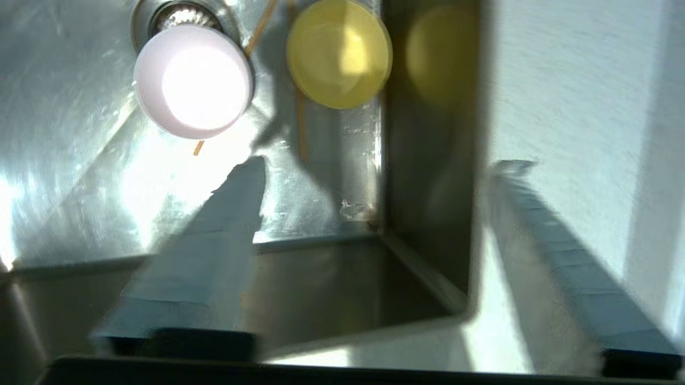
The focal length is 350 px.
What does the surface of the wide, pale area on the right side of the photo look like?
It is a plain, whitish surface with a band of shadow running along it.
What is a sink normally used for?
A sink is normally used for washing things such as dishes or hands and letting the water drain away.
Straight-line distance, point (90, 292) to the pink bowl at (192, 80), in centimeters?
About 26.0 centimeters
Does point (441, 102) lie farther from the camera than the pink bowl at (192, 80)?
No
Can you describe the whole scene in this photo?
The camera looks down into a shiny metal sink holding a pale pink round container and a yellow one, with thin orange-brown sticks near them. Bright light glares off the metal, and a pale surface lies to the right. Two blurry gripper fingers reach in from the bottom of the view.
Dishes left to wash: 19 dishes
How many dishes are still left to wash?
There are 19 dishes left to wash.
